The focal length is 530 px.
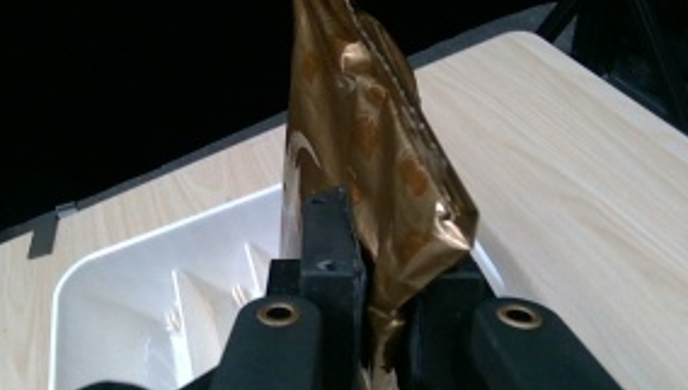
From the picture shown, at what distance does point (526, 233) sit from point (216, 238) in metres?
0.220

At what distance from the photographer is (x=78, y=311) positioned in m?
0.310

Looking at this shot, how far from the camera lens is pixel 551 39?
1.287 m

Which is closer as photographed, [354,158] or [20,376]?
[354,158]

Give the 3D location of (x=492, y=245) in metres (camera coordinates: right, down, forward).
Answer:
(0.107, 0.037, 0.386)

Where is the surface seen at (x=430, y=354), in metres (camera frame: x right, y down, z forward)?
(0.013, 0.024, 0.081)

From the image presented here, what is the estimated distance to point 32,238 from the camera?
0.463m

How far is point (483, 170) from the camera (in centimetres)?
43.4

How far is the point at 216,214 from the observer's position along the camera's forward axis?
32.2cm

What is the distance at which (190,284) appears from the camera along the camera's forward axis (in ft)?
1.147

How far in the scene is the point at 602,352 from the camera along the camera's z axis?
0.324 meters

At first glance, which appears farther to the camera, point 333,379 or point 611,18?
point 611,18

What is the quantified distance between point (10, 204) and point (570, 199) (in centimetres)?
116.3

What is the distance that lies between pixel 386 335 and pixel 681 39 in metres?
1.424

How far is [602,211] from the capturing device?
39.1 centimetres

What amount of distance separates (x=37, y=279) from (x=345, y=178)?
0.432 m

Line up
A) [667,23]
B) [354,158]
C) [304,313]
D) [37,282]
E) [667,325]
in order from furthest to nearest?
1. [667,23]
2. [37,282]
3. [667,325]
4. [354,158]
5. [304,313]
